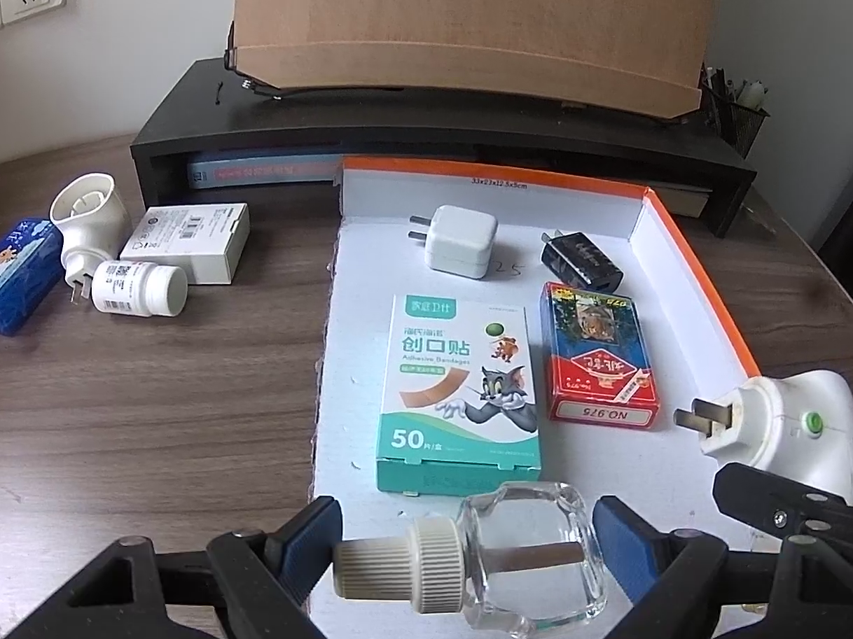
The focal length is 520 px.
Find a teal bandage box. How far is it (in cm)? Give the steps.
Position in the image: (461, 399)
Edge pixels: (383, 391), (536, 403)
Size in pixels = sqrt((536 - 383)**2 + (403 - 391)**2) = 153 px
True size ~ 6.8 cm
Distance = focal length * true size / size in pixels = 520 * 6.8 / 153 = 23.1 cm
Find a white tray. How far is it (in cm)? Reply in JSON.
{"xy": [655, 469], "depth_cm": 25.6}
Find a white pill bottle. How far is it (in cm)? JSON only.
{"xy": [138, 289], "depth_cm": 24.9}
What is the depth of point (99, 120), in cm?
39.7
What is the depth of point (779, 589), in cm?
6.9
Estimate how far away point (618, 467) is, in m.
0.254
